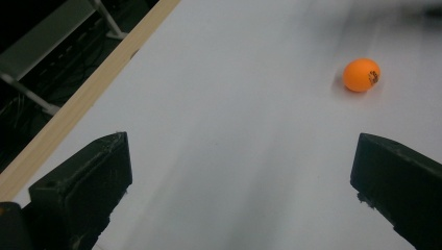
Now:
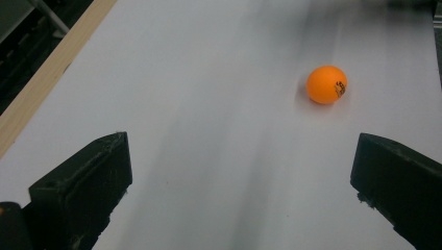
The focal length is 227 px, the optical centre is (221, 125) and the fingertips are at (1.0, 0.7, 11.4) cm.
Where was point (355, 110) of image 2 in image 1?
[386, 99]
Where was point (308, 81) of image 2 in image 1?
[344, 72]
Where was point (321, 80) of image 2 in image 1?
[356, 71]
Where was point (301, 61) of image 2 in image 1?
[339, 57]
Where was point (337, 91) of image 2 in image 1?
[370, 79]
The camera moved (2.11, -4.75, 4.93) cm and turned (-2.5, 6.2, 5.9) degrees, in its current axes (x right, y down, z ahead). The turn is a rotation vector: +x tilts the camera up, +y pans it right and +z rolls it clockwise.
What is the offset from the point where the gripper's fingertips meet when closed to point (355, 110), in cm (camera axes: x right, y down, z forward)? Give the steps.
Same point in image 1: (386, 99)
Lens distortion: small
Without the rotation = (386, 99) rotated by (2.5, -6.2, -5.9) degrees = (348, 76)
Disparity in y = 76 - 110 = -34 px
Pixels from centre = 76 - 125 = -49 px
Depth = (focal length * move down - pixels from centre * move ahead) / disparity = (227 * (-4.75) - (-49) * 4.93) / (-34) = (-1078.25 - (-241.57)) / (-34) = -836.68 / (-34) = 24.6 cm
Right of the camera: about 14.7 cm
Down from the camera: about -1.6 cm
Offset = (right, down, depth) - fingertips = (14.7, -1.6, 24.6) - (1.0, 0.7, 11.4) = (13.7, -2.3, 13.2) cm
Is that point where the fingertips would close? no
